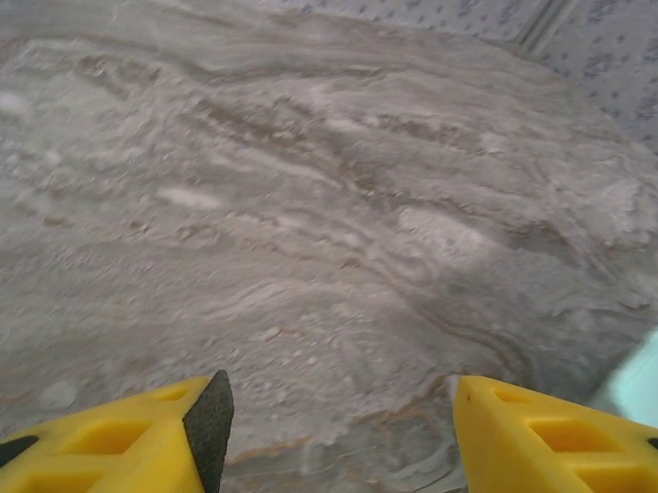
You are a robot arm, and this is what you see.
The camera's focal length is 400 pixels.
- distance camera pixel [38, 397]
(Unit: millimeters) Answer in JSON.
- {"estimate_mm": 142}
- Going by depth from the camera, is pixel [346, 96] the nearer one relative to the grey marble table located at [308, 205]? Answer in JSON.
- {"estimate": false}
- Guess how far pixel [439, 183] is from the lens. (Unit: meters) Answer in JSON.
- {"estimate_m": 0.325}
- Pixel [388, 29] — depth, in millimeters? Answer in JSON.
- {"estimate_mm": 511}
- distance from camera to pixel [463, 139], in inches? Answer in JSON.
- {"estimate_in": 15.4}
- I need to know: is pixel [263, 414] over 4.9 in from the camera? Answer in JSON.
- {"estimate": true}
